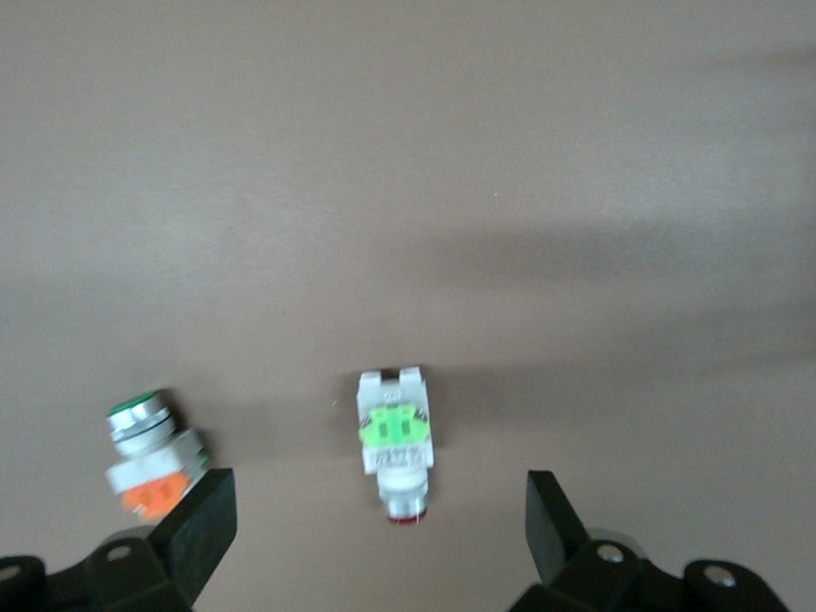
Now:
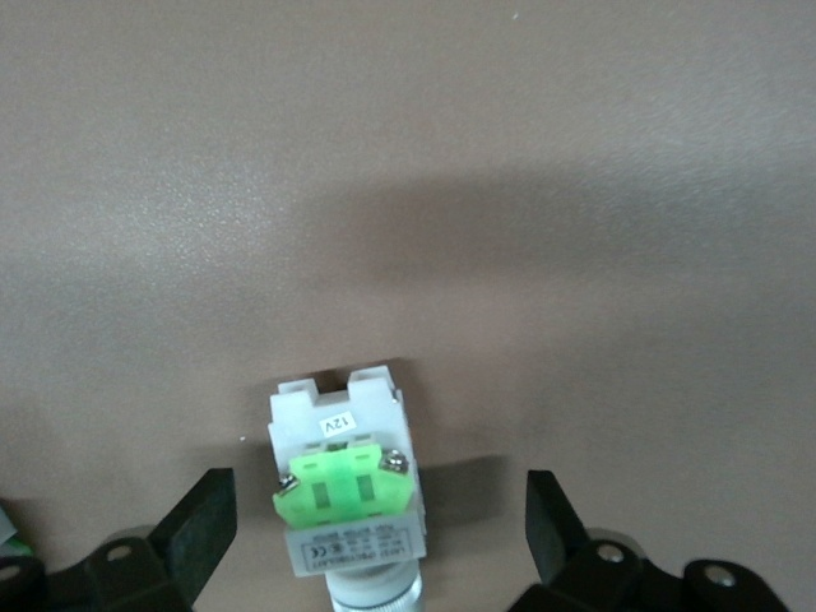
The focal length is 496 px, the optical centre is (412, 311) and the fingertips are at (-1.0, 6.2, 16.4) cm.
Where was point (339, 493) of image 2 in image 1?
[392, 429]
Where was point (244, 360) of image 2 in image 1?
[341, 359]
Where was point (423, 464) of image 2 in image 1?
[433, 423]
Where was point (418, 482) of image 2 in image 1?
[430, 429]
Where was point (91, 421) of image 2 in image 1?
[249, 389]
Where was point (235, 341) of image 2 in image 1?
[334, 345]
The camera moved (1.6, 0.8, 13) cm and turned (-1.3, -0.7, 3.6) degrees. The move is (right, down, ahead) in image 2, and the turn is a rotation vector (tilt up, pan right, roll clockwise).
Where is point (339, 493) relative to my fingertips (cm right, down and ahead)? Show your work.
Match in image 1: (392, 429)
Lens distortion: small
Without the rotation = (392, 429) rotated by (1.3, 0.7, -3.6) degrees = (405, 418)
Shift in y = 418 − 493 = -75 px
Pixels from centre = 418 − 311 = 107 px
Depth = (focal length × move down − pixels from centre × move ahead) ÷ shift = (496 × 0.8 − 107 × 13) ÷ (-75) = (396.8 − 1391) ÷ (-75) = -994.2 ÷ (-75) = 13.3 cm
Right of the camera = (x − centre x) × depth ÷ focal length = (339 − 412) × 13.3 ÷ 496 = -2.0 cm
Down from the camera = (y − centre y) × depth ÷ focal length = (493 − 311) × 13.3 ÷ 496 = 4.9 cm
Offset = (right, down, depth) − fingertips = (-2.0, 4.9, 13.3) − (-1.0, 6.2, 16.4) = (-1.0, -1.3, -3.1) cm
Between the fingers? maybe
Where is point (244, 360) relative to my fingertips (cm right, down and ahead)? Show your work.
Match in image 1: (341, 359)
Lens distortion: small
Without the rotation = (341, 359) rotated by (1.3, 0.7, -3.6) degrees = (350, 352)
Shift in x = 350 − 244 = 106 px
Pixels from centre = 350 − 412 = -62 px
Depth = (focal length × move right − pixels from centre × move ahead) ÷ shift = (496 × 1.6 − (-62) × 13) ÷ 106 = (793.6 − (-806)) ÷ 106 = 1599.6 ÷ 106 = 15.1 cm
Right of the camera = (x − centre x) × depth ÷ focal length = (244 − 412) × 15.1 ÷ 496 = -5.1 cm
Down from the camera = (y − centre y) × depth ÷ focal length = (360 − 311) × 15.1 ÷ 496 = 1.5 cm
Offset = (right, down, depth) − fingertips = (-5.1, 1.5, 15.1) − (-1.0, 6.2, 16.4) = (-4.1, -4.7, -1.3) cm
Between the fingers? no
